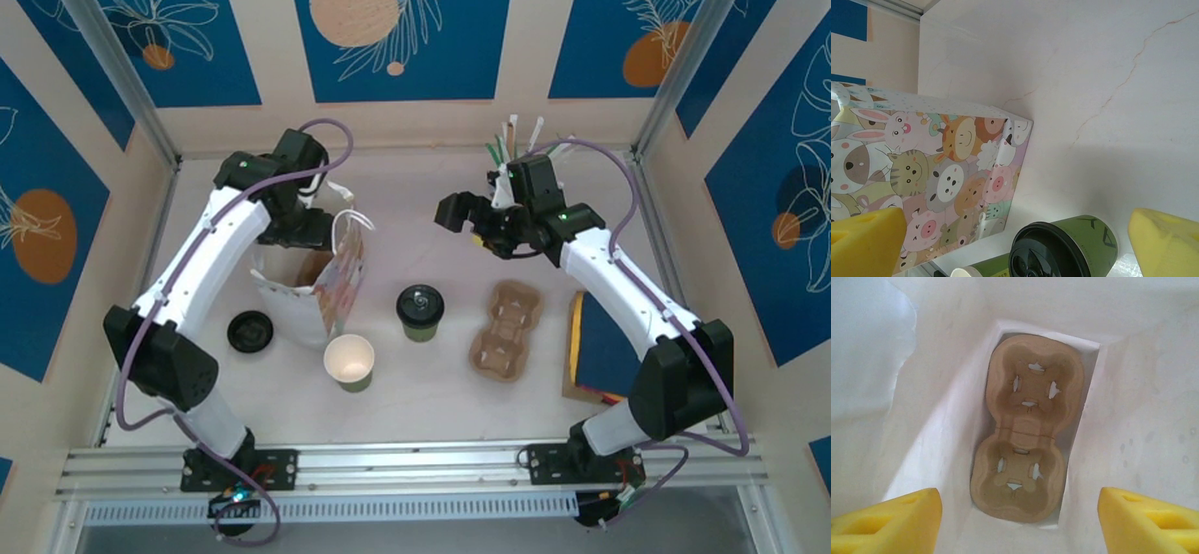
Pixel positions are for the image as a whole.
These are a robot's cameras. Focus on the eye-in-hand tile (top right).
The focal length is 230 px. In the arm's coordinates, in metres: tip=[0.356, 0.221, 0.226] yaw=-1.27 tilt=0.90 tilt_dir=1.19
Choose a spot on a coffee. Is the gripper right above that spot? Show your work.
Coffee: at (1078, 245)
Spot straight below the gripper: (1152, 176)
Gap right in the image ≈ -0.039 m
Gap up in the image ≈ -0.058 m
Image right, in the arm's axes = (cos(yaw), sin(yaw)) = (cos(-1.27), sin(-1.27)) = (0.296, -0.955)
Image up, in the arm's axes = (-sin(yaw), cos(yaw)) = (0.955, 0.296)
Move = gap right × image right + gap up × image up = -0.039 × (0.296, -0.955) + (-0.058) × (0.955, 0.296) = (-0.067, 0.020) m
New position = tip + move = (0.356, 0.221) + (-0.067, 0.020) = (0.289, 0.241) m
Length of the move = √((-0.067)² + 0.020²) = 0.070 m
Lined up (within 0.02 m)? 0.070 ≥ 0.02, so no
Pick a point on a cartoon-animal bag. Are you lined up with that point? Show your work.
Cartoon-animal bag: at (929, 173)
Spot straight below the gripper: (1152, 176)
Gap right in the image ≈ -0.185 m
Gap up in the image ≈ 0.001 m
Image right, in the arm's axes = (cos(yaw), sin(yaw)) = (cos(-1.27), sin(-1.27)) = (0.296, -0.955)
Image up, in the arm's axes = (-sin(yaw), cos(yaw)) = (0.955, 0.296)
Move = gap right × image right + gap up × image up = -0.185 × (0.296, -0.955) + 0.001 × (0.955, 0.296) = (-0.054, 0.177) m
New position = tip + move = (0.356, 0.221) + (-0.054, 0.177) = (0.302, 0.398) m
Length of the move = √((-0.054)² + 0.177²) = 0.185 m
Lined up (within 0.02 m)? 0.185 ≥ 0.02, so no
